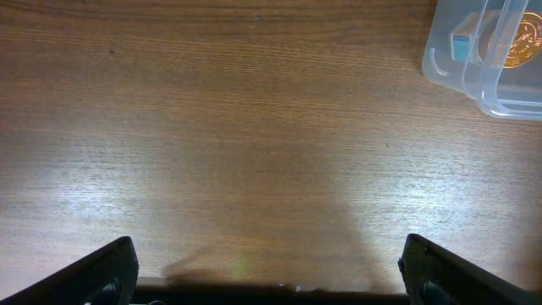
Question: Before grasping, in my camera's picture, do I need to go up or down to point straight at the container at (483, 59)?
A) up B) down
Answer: A)

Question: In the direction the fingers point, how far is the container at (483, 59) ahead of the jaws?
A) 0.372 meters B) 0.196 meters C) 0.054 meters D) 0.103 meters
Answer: D)

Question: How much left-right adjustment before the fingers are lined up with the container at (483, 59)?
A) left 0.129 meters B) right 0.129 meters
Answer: B)

